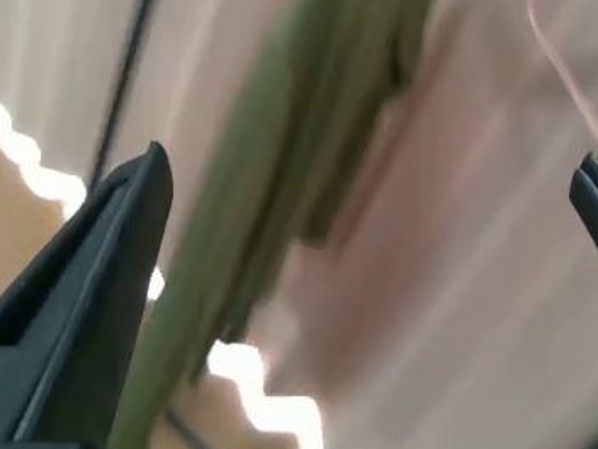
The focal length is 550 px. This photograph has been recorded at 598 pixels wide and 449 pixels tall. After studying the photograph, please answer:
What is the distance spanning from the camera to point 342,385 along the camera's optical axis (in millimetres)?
1078

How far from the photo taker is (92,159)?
4.023 feet

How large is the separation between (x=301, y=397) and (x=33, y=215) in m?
0.717

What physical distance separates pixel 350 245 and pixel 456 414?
1.129 feet

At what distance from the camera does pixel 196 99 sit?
0.996m

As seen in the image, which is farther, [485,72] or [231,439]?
[231,439]

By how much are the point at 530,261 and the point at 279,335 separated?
534 millimetres

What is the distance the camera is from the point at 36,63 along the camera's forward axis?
4.037ft

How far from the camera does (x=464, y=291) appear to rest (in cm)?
86.4

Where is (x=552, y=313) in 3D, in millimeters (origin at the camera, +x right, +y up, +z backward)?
(377, -132, -793)

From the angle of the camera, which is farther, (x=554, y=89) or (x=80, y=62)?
(x=80, y=62)

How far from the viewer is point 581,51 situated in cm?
66.1

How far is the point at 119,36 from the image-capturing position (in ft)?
3.504

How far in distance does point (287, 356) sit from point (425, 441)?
308 millimetres

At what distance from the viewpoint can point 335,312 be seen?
3.343ft

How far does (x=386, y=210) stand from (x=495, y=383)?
334 millimetres

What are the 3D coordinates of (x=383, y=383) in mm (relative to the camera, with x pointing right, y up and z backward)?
(158, -293, -1022)

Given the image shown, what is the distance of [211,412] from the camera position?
105.5cm

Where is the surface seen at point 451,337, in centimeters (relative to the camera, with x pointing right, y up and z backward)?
(25.4, -18.7, -90.5)

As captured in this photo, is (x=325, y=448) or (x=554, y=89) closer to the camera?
(x=554, y=89)

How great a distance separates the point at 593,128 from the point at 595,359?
0.344m
